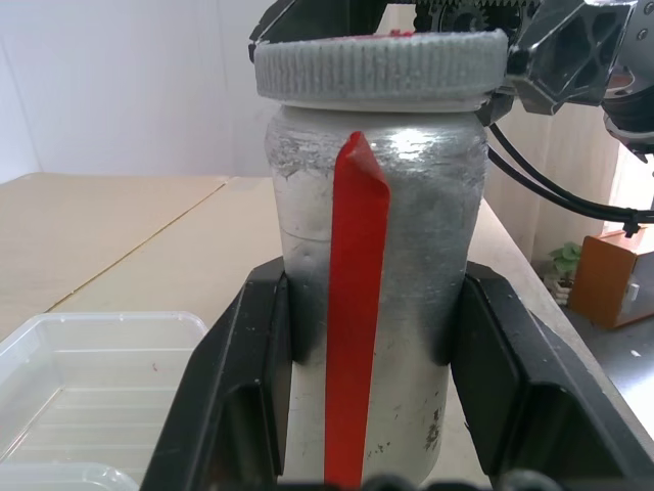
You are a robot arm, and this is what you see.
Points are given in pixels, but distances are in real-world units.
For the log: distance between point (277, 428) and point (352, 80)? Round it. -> About 6 cm
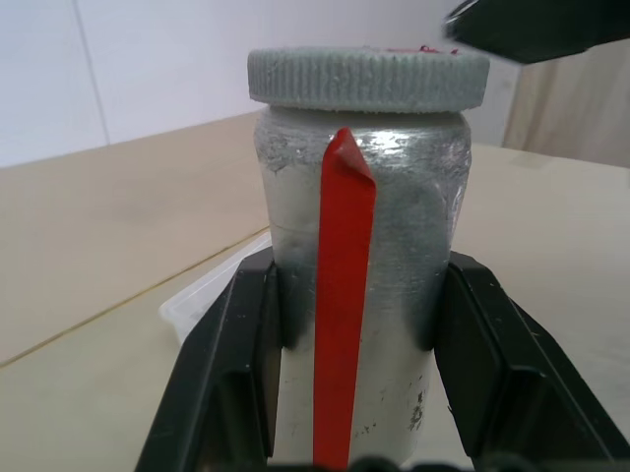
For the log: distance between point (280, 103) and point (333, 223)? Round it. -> About 2 cm
